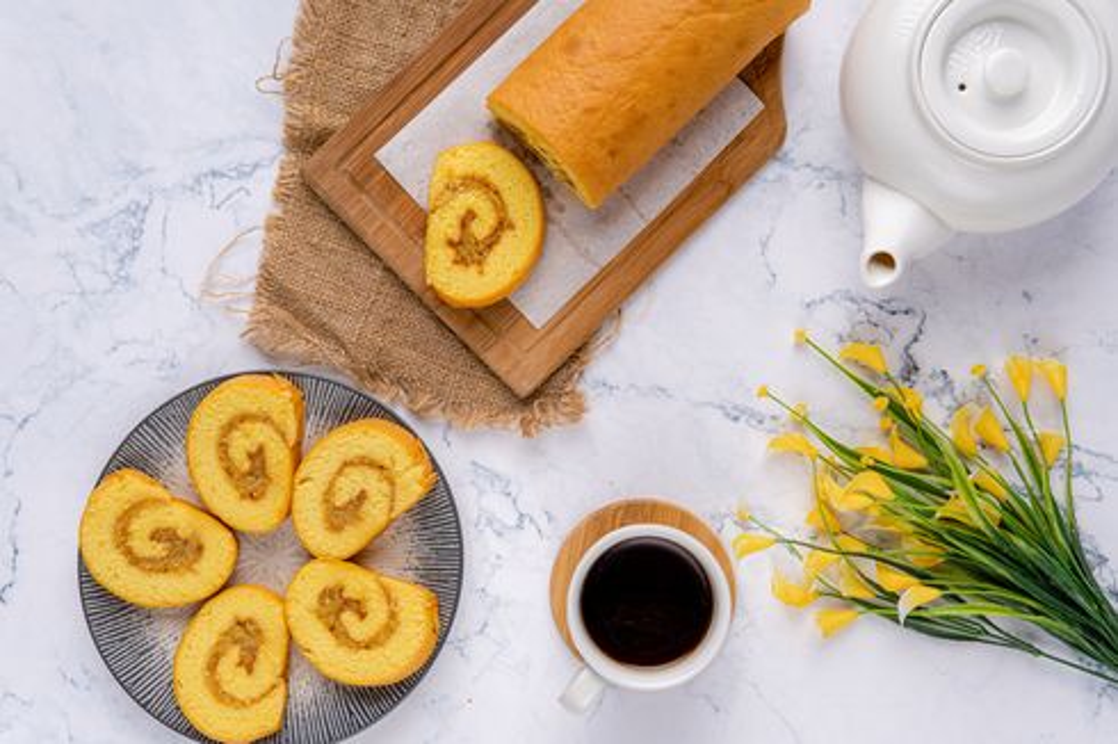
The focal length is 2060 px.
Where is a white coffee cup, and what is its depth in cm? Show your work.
Pixel: (633, 674)
Opposite edges: (569, 708), (708, 551)
Size in the image = √((708 − 569)² + (708 − 551)²) = 210 px
Actual size ≈ 10.4 cm
Distance from the camera = focal length × actual size ÷ size in the image = 2060 × 10.4 ÷ 210 = 102.0 cm
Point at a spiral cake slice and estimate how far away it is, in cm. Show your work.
Pixel: (482, 224)
Opposite edges: (473, 306), (489, 142)
Size in the image = √((489 − 473)² + (306 − 142)²) = 165 px
Actual size ≈ 8.4 cm
Distance from the camera = focal length × actual size ÷ size in the image = 2060 × 8.4 ÷ 165 = 104.9 cm
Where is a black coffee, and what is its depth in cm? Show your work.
Pixel: (646, 601)
Opposite edges: (582, 599), (713, 605)
Size in the image = √((713 − 582)² + (605 − 599)²) = 131 px
Actual size ≈ 6.6 cm
Distance from the camera = focal length × actual size ÷ size in the image = 2060 × 6.6 ÷ 131 = 103.8 cm
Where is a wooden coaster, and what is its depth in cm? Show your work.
Pixel: (617, 521)
Opposite edges: (553, 569), (703, 521)
Size in the image = √((703 − 553)² + (569 − 521)²) = 157 px
Actual size ≈ 8.2 cm
Distance from the camera = focal length × actual size ÷ size in the image = 2060 × 8.2 ÷ 157 = 107.6 cm
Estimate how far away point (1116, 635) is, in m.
1.038
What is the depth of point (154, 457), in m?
1.062
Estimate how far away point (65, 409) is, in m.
1.084
